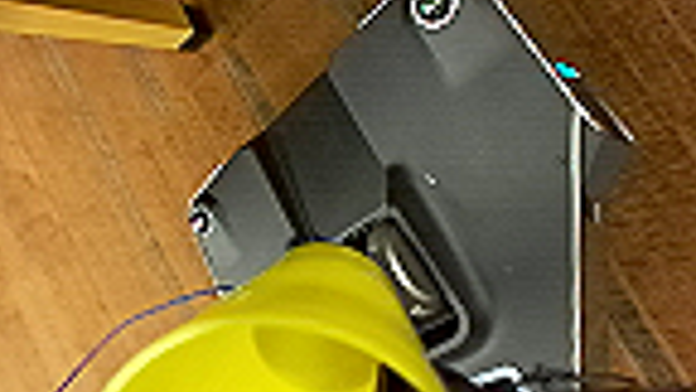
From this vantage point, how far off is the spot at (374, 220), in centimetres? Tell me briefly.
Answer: Along the camera's viewing axis, the spot at (374, 220) is 60.2 centimetres out.
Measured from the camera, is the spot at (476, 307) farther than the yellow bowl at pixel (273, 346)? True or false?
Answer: true
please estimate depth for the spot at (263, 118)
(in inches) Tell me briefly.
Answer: From the viewpoint of this photo, the spot at (263, 118) is 40.1 inches away.
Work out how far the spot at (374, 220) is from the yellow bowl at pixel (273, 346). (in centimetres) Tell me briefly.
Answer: The spot at (374, 220) and the yellow bowl at pixel (273, 346) are 45.6 centimetres apart.
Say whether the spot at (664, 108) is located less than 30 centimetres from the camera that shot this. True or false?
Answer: false
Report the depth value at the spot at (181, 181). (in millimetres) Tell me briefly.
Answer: The camera is separated from the spot at (181, 181) by 1208 millimetres.
